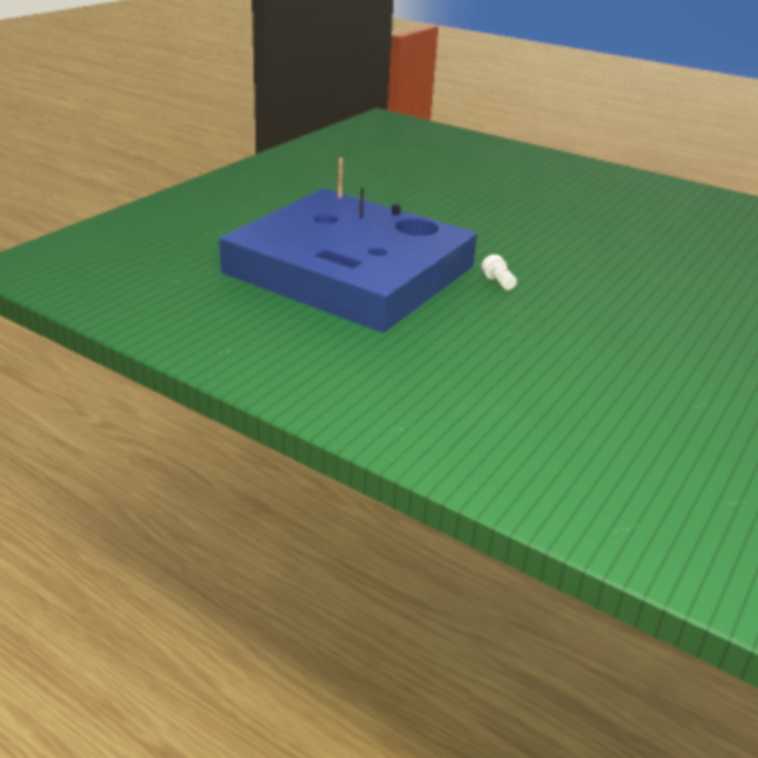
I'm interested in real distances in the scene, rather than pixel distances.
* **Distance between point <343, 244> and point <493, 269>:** 16.5 cm
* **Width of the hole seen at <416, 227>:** 4.8 cm
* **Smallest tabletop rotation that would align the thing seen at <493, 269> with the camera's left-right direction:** 71 degrees
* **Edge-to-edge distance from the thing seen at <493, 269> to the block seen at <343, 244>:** 1.8 cm
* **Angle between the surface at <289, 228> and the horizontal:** 0 degrees
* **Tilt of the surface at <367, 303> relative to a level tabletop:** 90 degrees
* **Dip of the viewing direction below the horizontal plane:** 34 degrees
